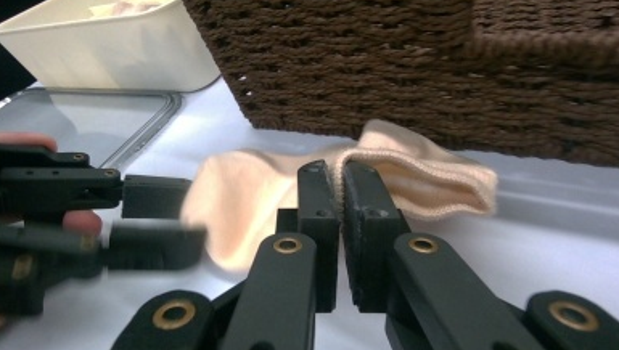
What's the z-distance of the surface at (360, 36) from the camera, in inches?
6.3 in
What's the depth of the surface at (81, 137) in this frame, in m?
0.306 m
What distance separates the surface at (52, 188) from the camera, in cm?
16.1 cm
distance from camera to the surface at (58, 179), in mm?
161 mm
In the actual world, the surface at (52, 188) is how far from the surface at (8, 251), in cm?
4.0 cm
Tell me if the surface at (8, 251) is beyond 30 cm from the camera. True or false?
false
